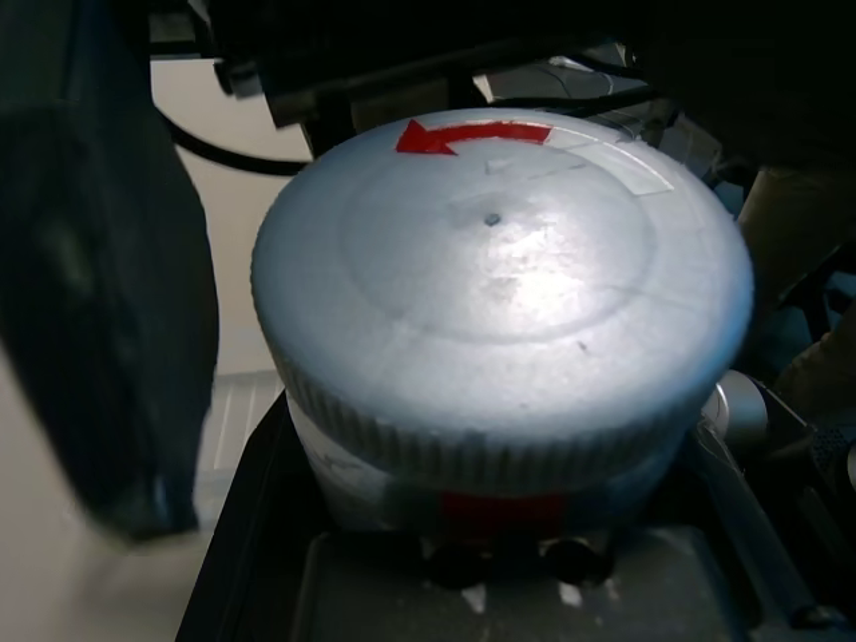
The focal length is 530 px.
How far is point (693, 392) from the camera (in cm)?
5.5
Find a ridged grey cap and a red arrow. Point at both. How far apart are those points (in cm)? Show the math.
Ridged grey cap: at (510, 317), depth ~ 5.6 cm
Red arrow: at (417, 139), depth ~ 7.7 cm
Difference in the image plane ~ 2.8 cm
Depth difference = 7.7 - 5.6 = 2.1 cm
Total distance = sqrt(difference in the image plane**2 + depth difference**2) = sqrt(2.8**2 + 2.1**2) = 3.5 cm
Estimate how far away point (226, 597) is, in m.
0.067
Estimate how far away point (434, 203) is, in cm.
6.8
